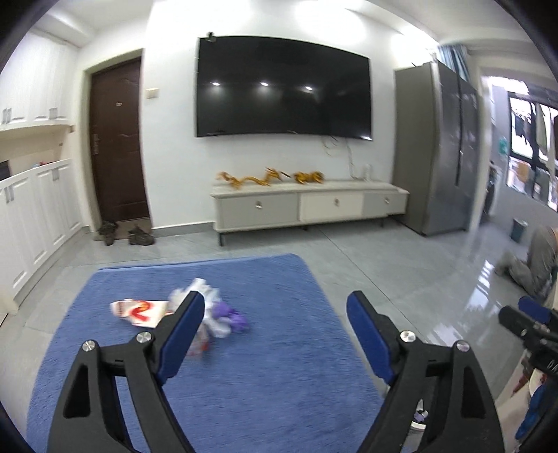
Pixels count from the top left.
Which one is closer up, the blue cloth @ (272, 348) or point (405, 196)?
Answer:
the blue cloth @ (272, 348)
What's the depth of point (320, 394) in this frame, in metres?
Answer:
0.228m
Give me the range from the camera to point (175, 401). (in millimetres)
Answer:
203mm
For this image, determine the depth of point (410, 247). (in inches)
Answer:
61.2in
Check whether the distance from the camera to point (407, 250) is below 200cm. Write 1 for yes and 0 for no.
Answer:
1
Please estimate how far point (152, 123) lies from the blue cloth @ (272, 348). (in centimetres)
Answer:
180.3cm
